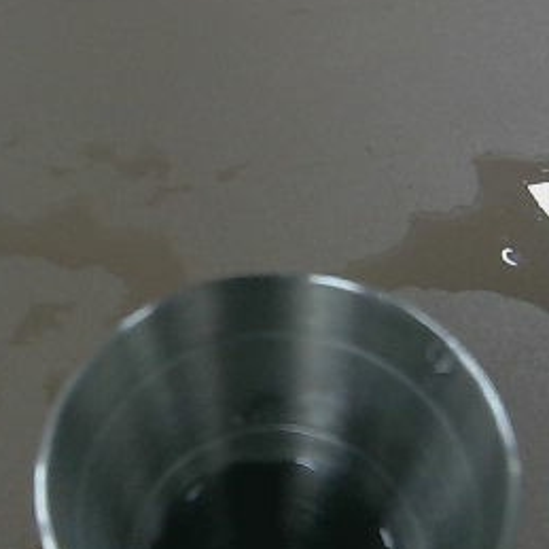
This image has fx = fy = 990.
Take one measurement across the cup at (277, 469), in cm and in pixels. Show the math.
Physical size ≈ 7.7 cm
Endpoints: (37, 469), (518, 469)
Apparent size = 518 - 37 = 481 px
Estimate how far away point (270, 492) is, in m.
0.187
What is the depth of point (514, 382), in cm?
23.9
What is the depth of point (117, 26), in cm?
36.6
